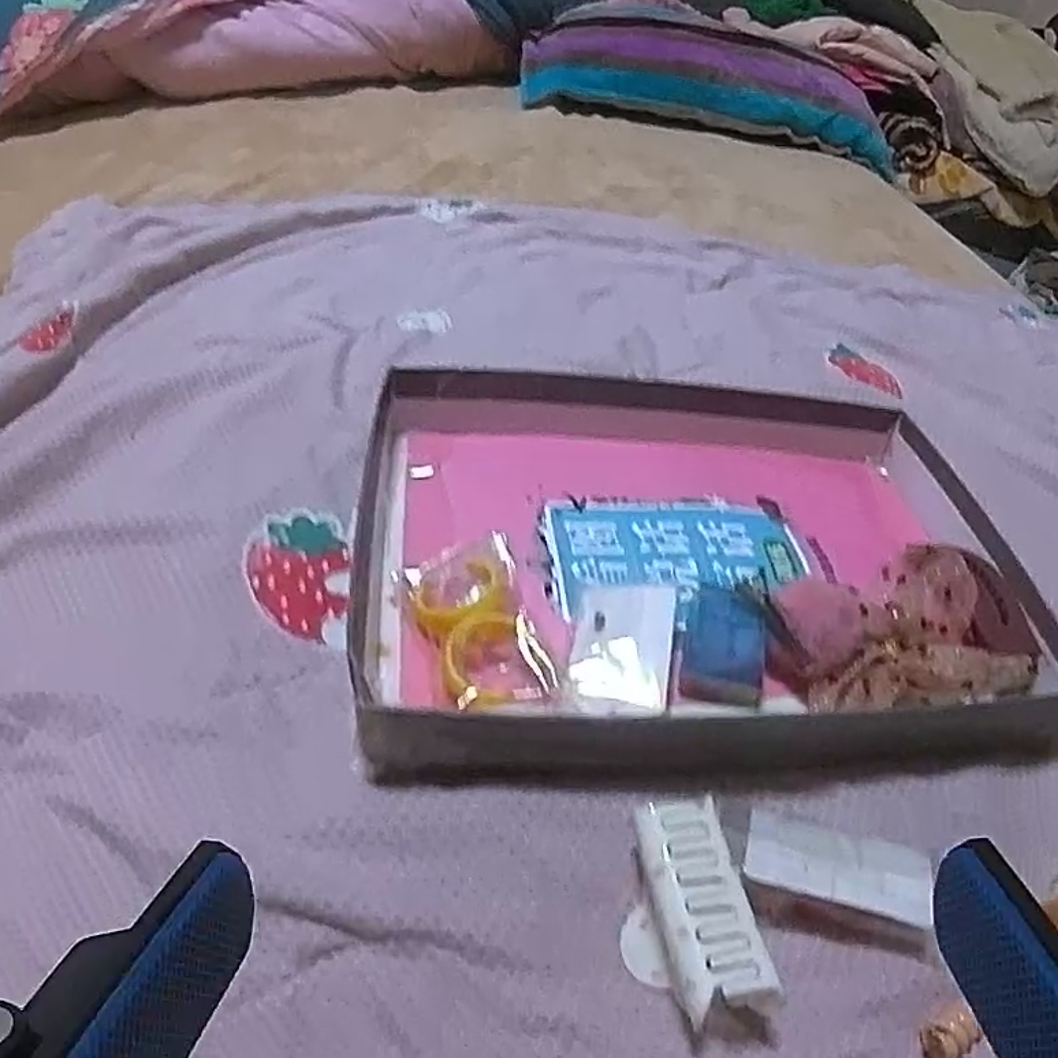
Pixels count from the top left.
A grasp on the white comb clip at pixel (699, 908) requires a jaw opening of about 1.1 in.
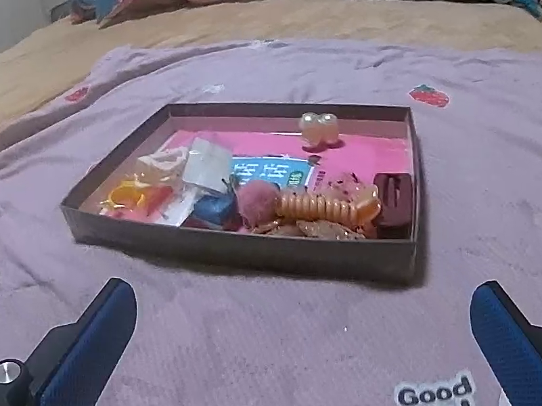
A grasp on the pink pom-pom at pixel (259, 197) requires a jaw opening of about 1.3 in.
